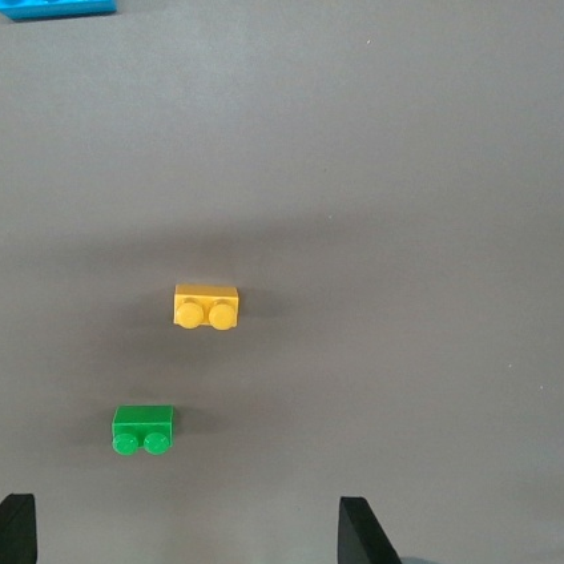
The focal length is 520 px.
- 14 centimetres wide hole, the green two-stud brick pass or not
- Yep
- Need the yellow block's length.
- 6.0 centimetres
